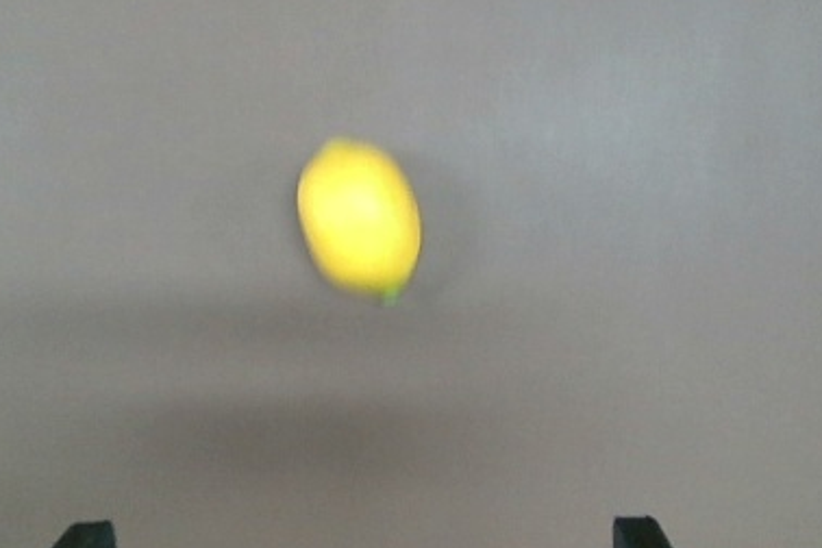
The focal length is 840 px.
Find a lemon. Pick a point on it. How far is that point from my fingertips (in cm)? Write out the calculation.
Where the fingertips would meet: at (367, 529), depth: about 16.4 cm
Lemon: at (359, 218), depth: about 42.5 cm
Forward = object depth - fingertip depth = 42.5 - 16.4 = 26.1 cm
Right of the fingertips: about -2.1 cm
Down from the fingertips: about -6.2 cm
Total distance = sqrt(forward^2 + right^2 + down^2) = sqrt(26.1^2 + (-2.1)^2 + (-6.2)^2) = 26.9 cm
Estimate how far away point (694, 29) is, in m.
0.48
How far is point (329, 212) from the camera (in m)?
0.43
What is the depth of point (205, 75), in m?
0.50
